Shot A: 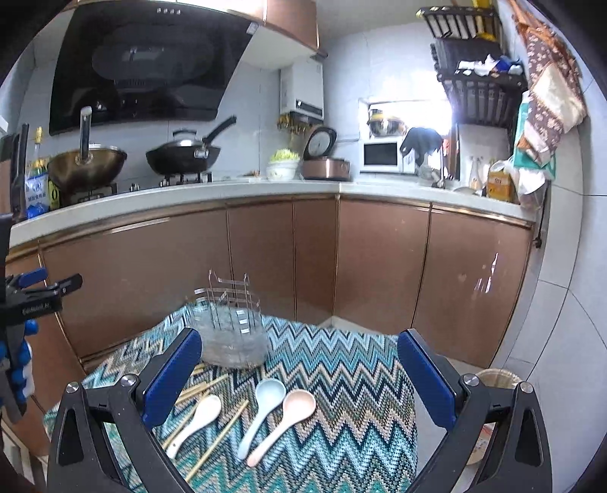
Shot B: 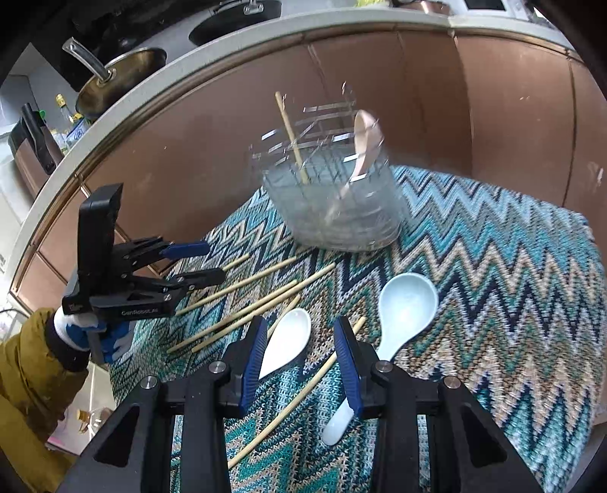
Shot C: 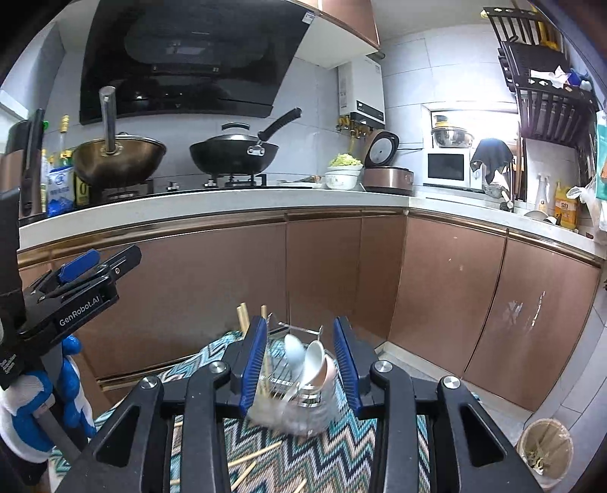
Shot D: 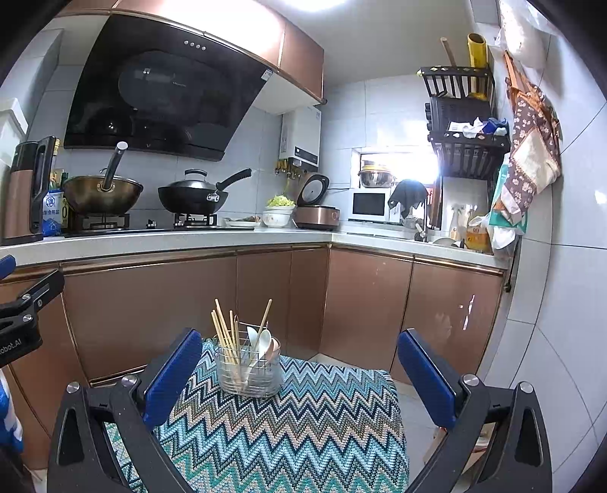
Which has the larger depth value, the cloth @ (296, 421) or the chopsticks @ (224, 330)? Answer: It's the chopsticks.
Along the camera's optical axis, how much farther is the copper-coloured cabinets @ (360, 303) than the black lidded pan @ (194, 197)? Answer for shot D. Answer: Something like 364 millimeters.
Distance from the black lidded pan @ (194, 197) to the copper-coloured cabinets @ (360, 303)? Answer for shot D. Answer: 926 millimeters or so.
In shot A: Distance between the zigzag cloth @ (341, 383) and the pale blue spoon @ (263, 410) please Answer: Straight line: 145 millimeters.
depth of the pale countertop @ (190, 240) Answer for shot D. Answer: Around 613 millimeters.
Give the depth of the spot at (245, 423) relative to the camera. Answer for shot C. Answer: Approximately 306 millimeters.
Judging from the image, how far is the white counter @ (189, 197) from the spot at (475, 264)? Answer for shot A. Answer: Estimated: 1020 millimeters.
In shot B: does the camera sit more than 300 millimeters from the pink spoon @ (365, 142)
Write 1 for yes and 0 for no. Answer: 0
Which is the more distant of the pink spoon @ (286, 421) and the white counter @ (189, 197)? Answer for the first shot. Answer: That would be the white counter.
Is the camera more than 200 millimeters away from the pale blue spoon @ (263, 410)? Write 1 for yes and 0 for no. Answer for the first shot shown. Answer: 1
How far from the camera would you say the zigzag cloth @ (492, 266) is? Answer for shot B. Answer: About 171 millimeters from the camera.
